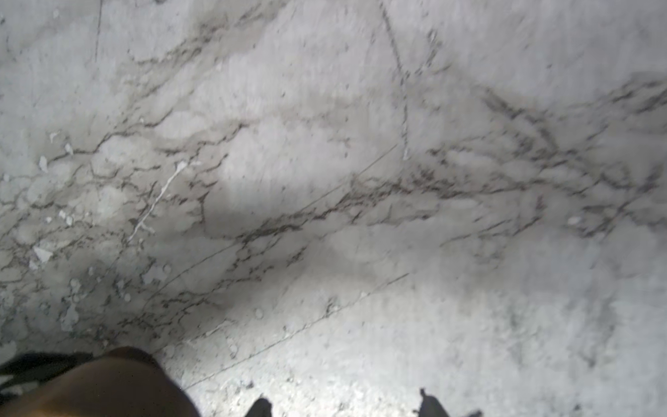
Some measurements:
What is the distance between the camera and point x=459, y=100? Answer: 14.7 cm
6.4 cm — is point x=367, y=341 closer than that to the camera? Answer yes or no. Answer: no
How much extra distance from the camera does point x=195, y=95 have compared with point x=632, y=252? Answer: 4.3 cm
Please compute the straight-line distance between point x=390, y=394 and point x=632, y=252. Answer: 11.6 cm
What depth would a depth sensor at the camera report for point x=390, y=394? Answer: 15.2 cm
